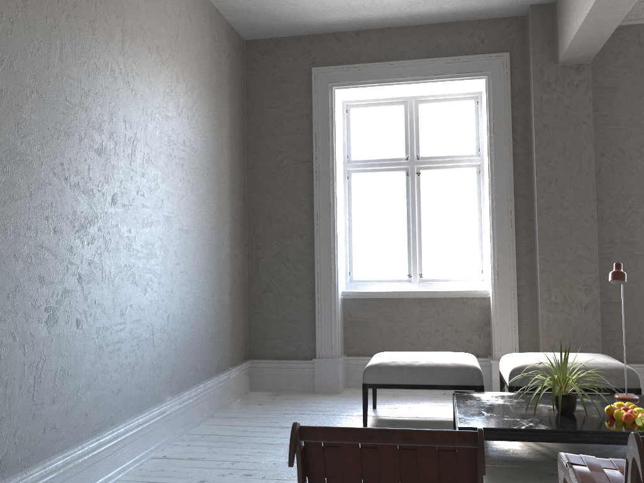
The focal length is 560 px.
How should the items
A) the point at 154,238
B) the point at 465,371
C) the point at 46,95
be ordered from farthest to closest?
the point at 465,371 > the point at 154,238 > the point at 46,95

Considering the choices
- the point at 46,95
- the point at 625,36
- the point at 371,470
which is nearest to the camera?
the point at 371,470

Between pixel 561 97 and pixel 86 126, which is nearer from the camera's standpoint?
pixel 86 126

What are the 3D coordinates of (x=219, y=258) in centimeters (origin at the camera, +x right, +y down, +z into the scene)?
(-104, 14, 455)

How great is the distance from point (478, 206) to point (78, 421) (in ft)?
12.4

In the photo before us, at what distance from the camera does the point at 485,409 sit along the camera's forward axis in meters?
3.23

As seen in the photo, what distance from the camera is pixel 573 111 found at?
458 centimetres

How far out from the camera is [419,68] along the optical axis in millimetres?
4980

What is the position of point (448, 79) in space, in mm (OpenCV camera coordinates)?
(914, -1441, 4957)

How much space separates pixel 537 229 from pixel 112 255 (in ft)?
10.7

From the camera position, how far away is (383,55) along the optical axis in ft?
16.6

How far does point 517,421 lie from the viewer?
2.97 metres

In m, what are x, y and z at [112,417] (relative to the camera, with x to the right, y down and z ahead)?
(-1.27, 0.96, 3.04)

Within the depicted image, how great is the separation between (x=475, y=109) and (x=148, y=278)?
3.42 meters

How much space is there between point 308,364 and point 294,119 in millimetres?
2258

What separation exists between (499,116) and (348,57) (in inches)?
57.9

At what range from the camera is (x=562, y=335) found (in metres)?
4.52

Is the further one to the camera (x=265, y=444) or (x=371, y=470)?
(x=265, y=444)

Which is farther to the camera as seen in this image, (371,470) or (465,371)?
(465,371)

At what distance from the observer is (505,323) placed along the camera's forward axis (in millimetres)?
4766

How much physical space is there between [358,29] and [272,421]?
3.48 m

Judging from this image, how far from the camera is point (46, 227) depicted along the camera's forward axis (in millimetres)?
2558

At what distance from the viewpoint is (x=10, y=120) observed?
2.36m
